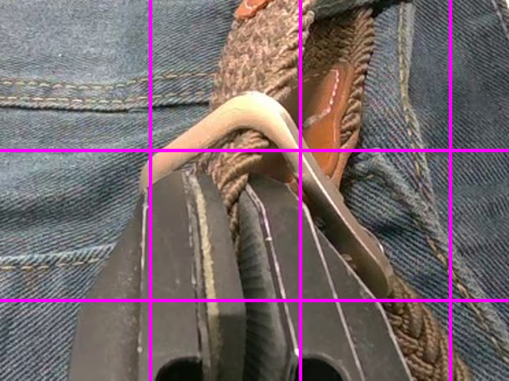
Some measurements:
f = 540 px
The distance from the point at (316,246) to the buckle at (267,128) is 2.4 centimeters.
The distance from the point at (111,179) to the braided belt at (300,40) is 6.8 centimeters.
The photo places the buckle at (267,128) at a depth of 8.8 centimeters.
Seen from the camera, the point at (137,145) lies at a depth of 15.0 centimeters.
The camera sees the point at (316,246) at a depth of 7.1 centimeters.
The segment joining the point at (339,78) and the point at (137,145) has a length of 5.8 centimeters.
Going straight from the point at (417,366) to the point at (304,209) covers 3.1 centimeters.
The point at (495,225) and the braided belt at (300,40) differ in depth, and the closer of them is the braided belt at (300,40).
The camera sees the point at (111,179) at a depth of 14.5 centimeters.
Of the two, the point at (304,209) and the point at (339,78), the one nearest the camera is the point at (304,209).
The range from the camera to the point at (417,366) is 8.6 centimeters.
